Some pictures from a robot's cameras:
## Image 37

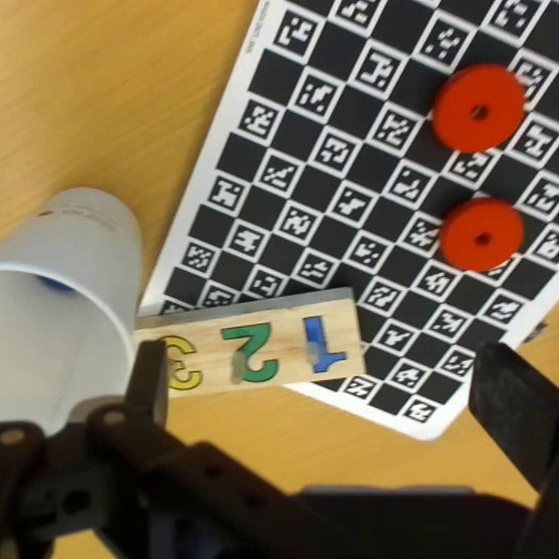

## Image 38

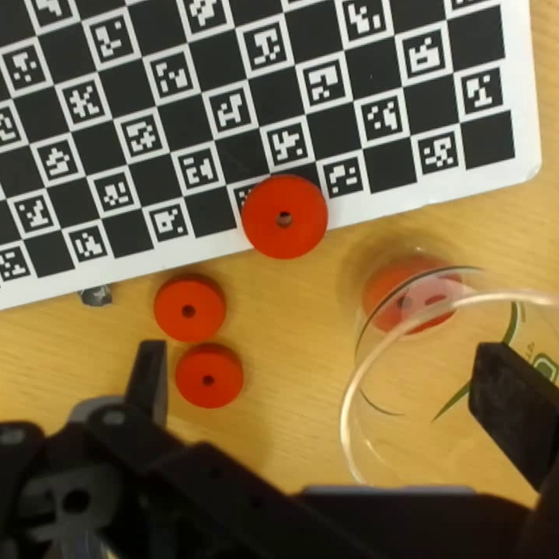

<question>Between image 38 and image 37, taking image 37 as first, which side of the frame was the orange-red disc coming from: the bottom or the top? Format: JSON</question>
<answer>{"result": "the top"}</answer>
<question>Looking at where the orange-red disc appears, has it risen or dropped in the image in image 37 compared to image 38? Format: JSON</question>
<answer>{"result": "risen"}</answer>
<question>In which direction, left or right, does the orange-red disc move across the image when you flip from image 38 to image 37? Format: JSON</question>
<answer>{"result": "right"}</answer>
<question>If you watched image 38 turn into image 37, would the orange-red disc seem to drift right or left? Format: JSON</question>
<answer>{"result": "right"}</answer>
